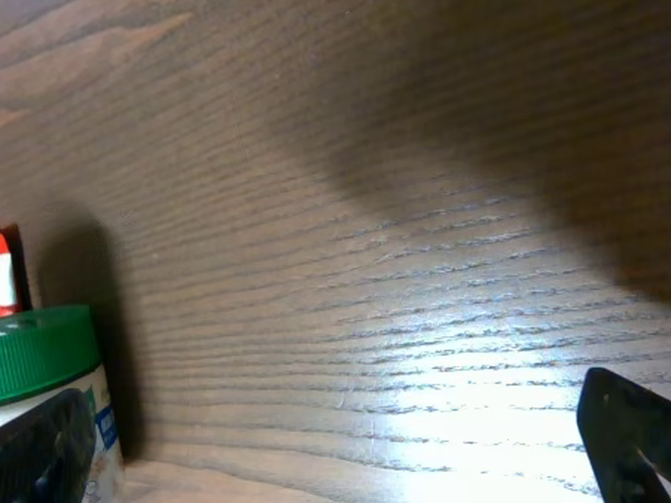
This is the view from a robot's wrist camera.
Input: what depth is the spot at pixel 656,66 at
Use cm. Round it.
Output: 11 cm
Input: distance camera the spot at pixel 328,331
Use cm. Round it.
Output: 16 cm
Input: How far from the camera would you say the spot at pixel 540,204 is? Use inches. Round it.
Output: 5 in
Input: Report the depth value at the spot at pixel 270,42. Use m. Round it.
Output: 0.15 m
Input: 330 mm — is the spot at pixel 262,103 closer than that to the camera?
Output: Yes
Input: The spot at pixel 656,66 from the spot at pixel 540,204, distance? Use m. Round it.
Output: 0.04 m
